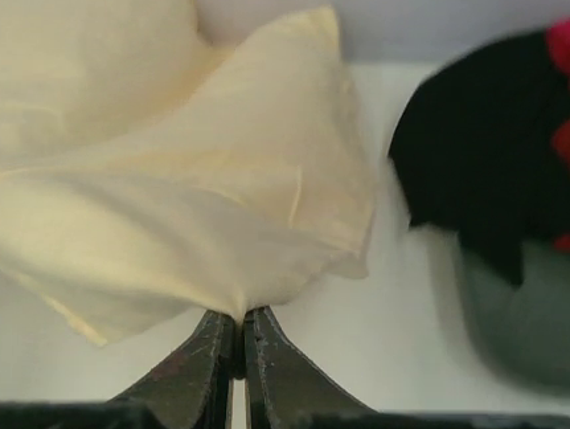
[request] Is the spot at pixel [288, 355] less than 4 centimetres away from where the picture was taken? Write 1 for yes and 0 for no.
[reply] 0
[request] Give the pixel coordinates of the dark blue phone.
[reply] No dark blue phone in this image
